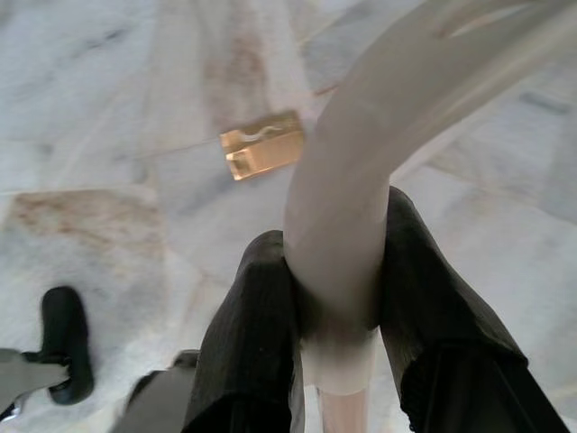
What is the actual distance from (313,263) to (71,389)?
0.72m

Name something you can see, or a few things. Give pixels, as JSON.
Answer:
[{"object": "pale curved handle", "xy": [360, 190]}]

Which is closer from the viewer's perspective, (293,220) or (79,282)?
(293,220)

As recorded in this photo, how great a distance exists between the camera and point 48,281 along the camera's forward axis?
2.140ft

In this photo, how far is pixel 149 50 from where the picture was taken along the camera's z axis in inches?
27.07

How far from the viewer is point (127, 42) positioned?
2.257 feet

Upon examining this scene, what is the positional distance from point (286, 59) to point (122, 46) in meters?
0.31

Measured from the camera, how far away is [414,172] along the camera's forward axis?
68.3 cm

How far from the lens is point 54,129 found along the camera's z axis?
0.67 metres

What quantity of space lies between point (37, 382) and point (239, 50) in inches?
25.46

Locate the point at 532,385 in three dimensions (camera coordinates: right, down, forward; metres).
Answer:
(0.041, 0.029, 0.061)

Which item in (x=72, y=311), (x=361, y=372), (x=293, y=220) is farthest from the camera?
(x=72, y=311)

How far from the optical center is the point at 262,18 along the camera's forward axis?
697 millimetres

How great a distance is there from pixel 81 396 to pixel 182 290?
0.24 m

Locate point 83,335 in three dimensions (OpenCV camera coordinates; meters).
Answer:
(-0.358, 0.218, 0.638)

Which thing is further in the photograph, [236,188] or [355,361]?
[236,188]

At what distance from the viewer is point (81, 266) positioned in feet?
2.15

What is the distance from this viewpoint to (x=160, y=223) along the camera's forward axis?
66.4 cm
